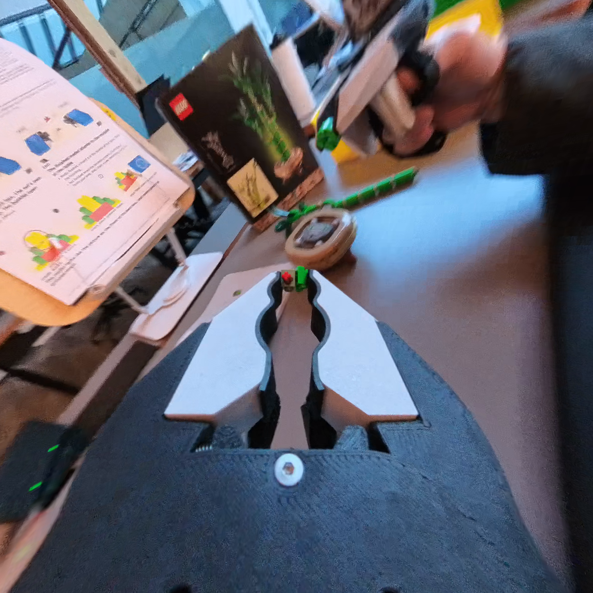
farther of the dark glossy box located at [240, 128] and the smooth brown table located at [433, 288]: dark glossy box
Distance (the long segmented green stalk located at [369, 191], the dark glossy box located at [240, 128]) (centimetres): 24.7
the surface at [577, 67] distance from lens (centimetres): 19.9
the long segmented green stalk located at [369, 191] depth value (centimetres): 40.3
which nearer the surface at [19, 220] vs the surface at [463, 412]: surface at [463, 412]
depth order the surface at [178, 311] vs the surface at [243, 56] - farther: surface at [178, 311]
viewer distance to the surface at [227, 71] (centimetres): 38.9
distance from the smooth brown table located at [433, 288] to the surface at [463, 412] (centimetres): 22.4
